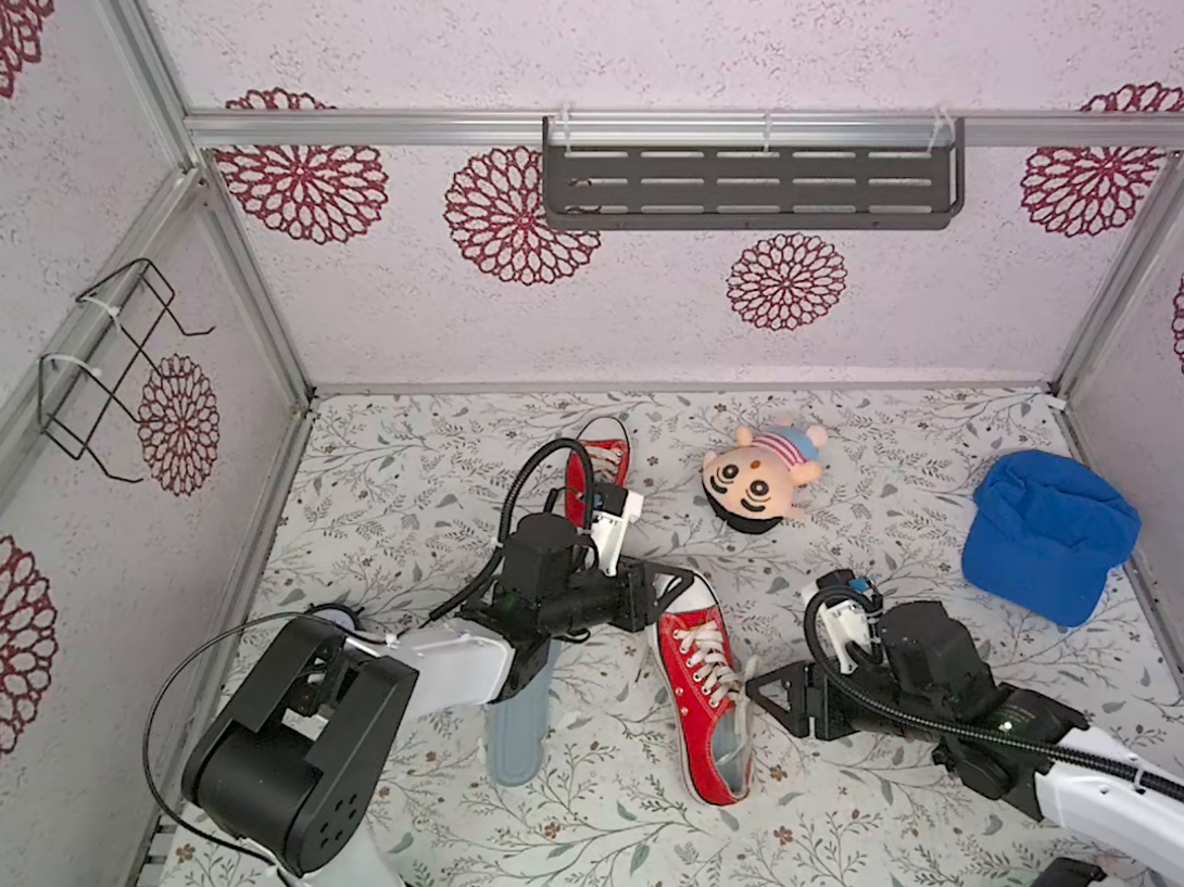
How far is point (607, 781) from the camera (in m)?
0.87
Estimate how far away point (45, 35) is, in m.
0.75
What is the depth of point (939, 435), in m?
1.19
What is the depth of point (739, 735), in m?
0.81
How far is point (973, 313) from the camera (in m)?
1.19
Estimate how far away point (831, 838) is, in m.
0.83
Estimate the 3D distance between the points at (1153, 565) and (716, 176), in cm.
78.4
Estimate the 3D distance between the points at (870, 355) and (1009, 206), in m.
0.29
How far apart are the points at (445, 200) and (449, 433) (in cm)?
33.2
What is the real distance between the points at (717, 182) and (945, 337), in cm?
47.4
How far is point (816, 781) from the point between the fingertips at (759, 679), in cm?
16.0
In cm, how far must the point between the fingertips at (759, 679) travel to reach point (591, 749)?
21.8
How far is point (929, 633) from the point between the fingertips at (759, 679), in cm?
22.1
